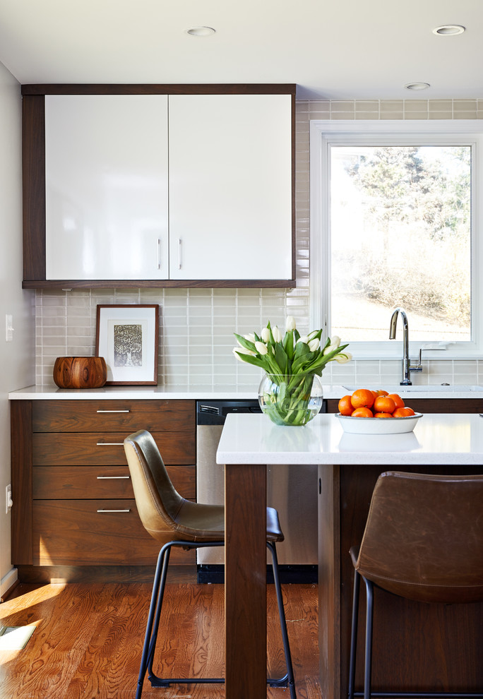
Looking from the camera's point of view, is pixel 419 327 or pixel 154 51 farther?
pixel 419 327

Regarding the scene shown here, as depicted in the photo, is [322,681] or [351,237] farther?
[351,237]

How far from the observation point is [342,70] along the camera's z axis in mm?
3373

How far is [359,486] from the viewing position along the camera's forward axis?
2.00 meters

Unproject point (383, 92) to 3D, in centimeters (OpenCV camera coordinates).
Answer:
(78, -141, 370)

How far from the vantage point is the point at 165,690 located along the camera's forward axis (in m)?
2.32

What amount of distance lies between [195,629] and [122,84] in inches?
106

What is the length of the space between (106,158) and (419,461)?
8.34ft

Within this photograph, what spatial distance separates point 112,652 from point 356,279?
7.80 ft

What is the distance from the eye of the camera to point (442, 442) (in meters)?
1.86

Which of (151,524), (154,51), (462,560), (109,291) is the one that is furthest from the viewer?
(109,291)

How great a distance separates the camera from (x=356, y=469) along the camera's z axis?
6.57ft

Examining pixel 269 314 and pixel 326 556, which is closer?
pixel 326 556

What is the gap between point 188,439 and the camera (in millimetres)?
3328

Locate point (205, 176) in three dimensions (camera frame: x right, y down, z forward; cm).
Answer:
(-19, -91, 356)

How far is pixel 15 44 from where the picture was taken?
3012 mm

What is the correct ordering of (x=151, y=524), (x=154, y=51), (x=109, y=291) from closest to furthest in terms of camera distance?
(x=151, y=524) < (x=154, y=51) < (x=109, y=291)

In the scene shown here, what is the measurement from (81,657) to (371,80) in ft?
9.88

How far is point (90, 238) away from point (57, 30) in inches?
40.6

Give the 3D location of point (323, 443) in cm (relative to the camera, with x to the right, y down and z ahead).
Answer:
(22, 26, 184)

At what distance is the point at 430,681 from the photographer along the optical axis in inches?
81.4

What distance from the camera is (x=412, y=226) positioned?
3.94 metres

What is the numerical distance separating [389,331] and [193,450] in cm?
131
